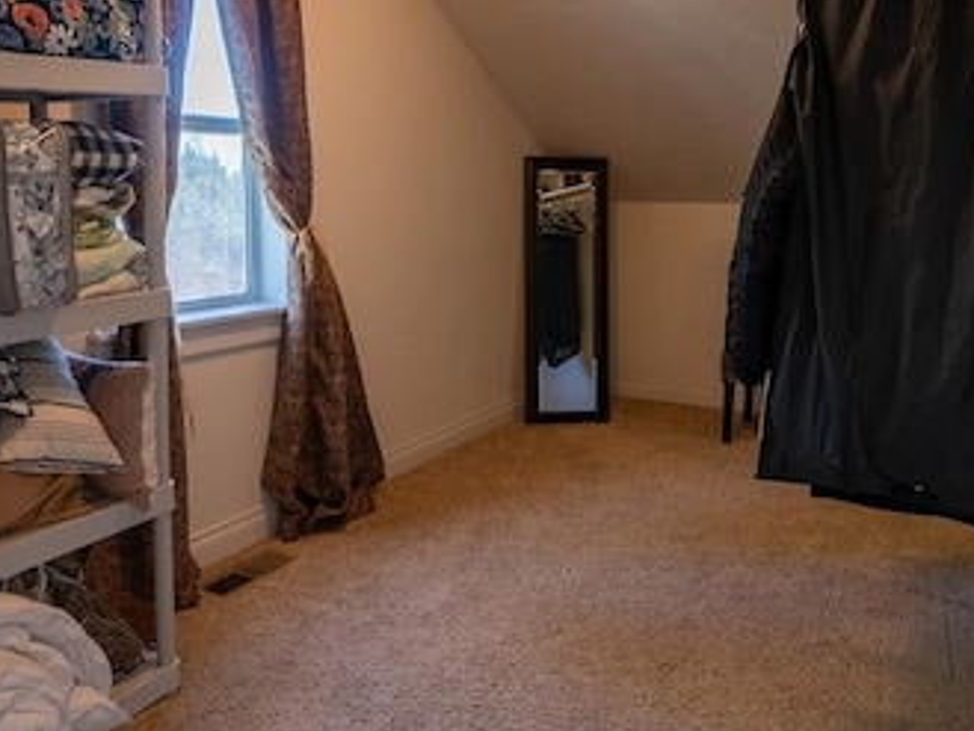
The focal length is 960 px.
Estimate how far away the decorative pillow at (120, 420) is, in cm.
211.5
